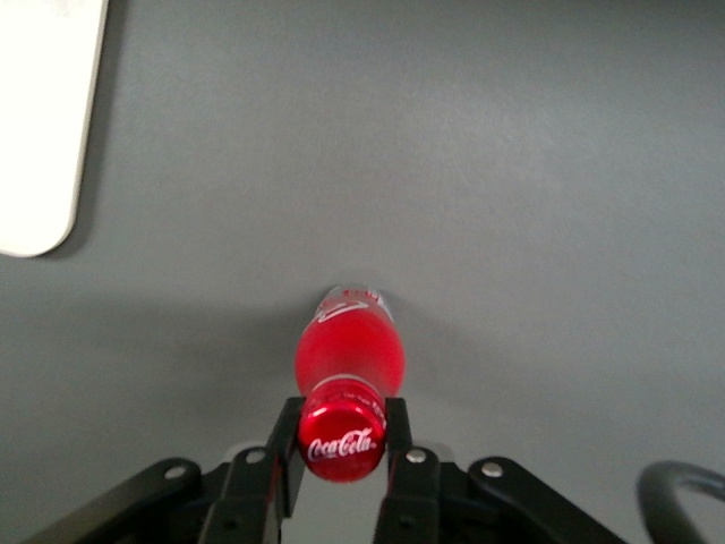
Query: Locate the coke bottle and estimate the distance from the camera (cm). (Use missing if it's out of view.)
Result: [348, 360], 16.5 cm
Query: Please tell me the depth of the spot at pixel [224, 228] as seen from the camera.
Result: 32.2 cm
